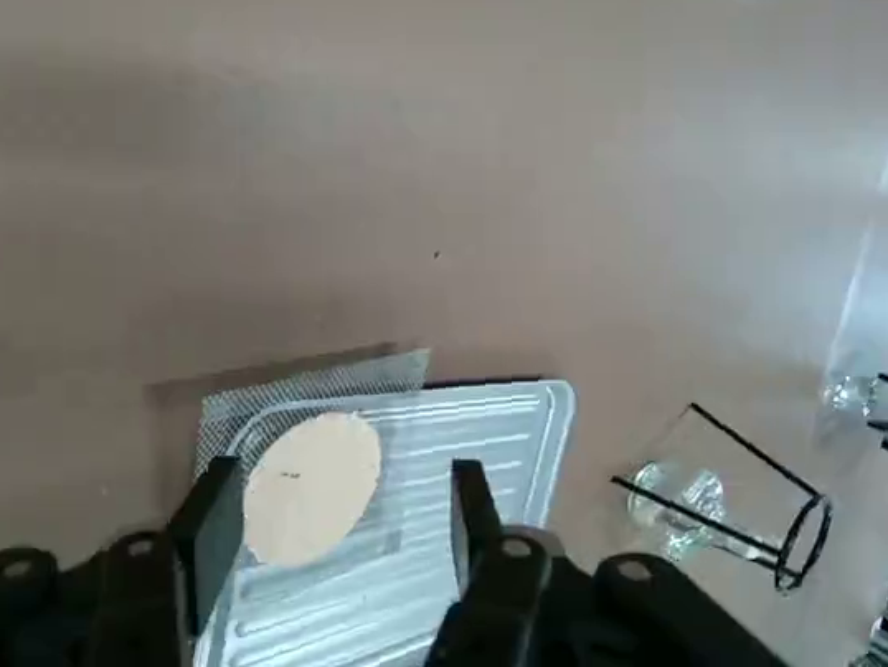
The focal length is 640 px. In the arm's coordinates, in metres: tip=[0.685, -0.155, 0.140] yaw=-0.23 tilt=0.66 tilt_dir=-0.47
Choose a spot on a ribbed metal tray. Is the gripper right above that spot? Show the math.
Ribbed metal tray: pixel (367, 605)
Where the gripper would land: (161, 329)
Gap right in the picture: about 0.104 m
Gap up in the picture: about -0.200 m
Picture right, in the arm's axes = (cos(yaw), sin(yaw)) = (cos(-0.23), sin(-0.23)) = (0.974, -0.228)
Picture up, in the arm's axes = (-sin(yaw), cos(yaw)) = (0.228, 0.974)
Move = gap right * picture right + gap up * picture up = 0.104 * (0.974, -0.228) + (-0.200) * (0.228, 0.974) = (0.056, -0.219) m
New position = tip + move = (0.685, -0.155) + (0.056, -0.219) = (0.741, -0.374) m
Length of the move = sqrt(0.056^2 + (-0.219)^2) = 0.226 m
Lined up (within 0.02 m)? 0.226 >= 0.02, so no
